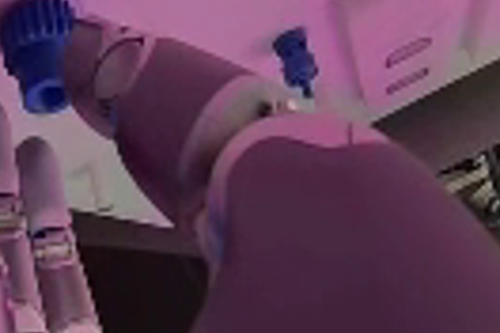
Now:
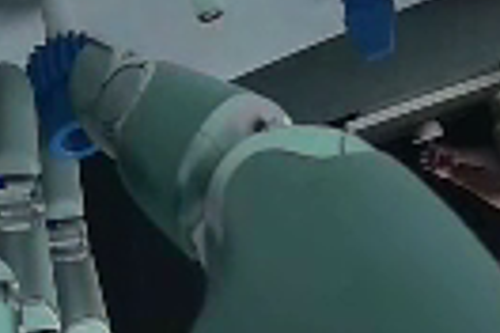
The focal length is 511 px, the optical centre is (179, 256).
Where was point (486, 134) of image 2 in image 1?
hidden
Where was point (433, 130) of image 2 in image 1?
hidden
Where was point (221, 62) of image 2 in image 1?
hidden
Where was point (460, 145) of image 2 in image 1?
hidden
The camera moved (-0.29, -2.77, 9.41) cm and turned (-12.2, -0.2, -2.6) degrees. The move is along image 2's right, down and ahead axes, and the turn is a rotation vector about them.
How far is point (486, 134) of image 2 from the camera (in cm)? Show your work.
Same point in image 1: hidden, so can't triangulate
Depth ≈ 175.3 cm
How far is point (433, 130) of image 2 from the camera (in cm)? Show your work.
Same point in image 1: hidden, so can't triangulate
Depth ≈ 188.8 cm
